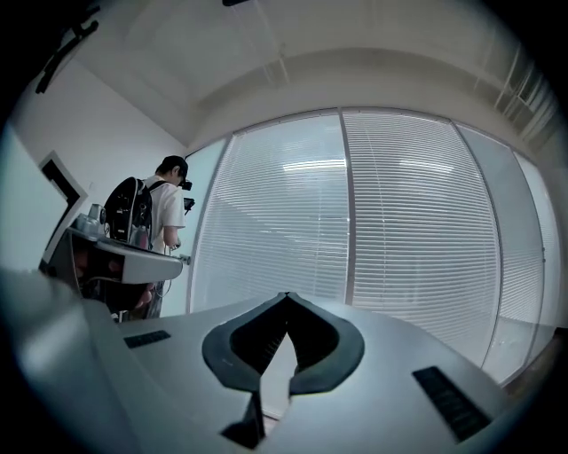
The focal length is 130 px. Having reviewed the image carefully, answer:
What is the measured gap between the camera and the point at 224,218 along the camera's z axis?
0.921 meters

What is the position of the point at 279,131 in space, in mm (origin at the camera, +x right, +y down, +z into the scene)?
(-51, -824, 1034)

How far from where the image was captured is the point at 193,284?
0.851 metres

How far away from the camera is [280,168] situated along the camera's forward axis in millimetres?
884

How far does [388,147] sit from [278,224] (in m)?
0.868

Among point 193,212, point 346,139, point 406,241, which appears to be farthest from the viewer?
point 193,212

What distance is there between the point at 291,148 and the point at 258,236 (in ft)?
2.239

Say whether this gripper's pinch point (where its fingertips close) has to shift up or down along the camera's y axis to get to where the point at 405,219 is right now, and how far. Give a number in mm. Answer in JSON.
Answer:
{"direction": "up", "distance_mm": 83}

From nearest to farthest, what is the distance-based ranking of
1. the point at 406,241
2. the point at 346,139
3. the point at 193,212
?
the point at 406,241, the point at 346,139, the point at 193,212

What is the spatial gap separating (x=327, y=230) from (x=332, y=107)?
3.733ft

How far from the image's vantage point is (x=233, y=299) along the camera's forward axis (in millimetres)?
709

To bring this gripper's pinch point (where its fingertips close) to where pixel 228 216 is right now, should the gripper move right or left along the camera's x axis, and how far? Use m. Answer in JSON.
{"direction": "left", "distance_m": 0.395}

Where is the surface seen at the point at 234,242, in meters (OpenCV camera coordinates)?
(-0.322, 0.109, 0.827)

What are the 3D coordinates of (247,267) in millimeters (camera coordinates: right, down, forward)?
(-220, 244, 746)

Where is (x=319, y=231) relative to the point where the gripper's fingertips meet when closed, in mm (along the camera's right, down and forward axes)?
(186, -21, 565)

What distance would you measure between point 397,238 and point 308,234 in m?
0.442

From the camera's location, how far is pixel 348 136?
0.780 meters

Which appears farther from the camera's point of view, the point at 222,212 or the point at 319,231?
the point at 222,212

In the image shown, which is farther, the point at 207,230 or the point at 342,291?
the point at 207,230

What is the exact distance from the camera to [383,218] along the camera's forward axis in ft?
1.884

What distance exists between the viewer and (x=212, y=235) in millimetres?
914

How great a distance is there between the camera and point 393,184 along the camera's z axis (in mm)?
600

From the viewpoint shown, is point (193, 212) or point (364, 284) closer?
point (364, 284)

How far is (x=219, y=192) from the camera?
3.378 ft

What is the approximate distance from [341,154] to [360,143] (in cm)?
17.5

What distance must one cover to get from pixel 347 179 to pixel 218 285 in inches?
39.94

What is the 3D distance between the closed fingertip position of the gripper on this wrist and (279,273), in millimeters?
602
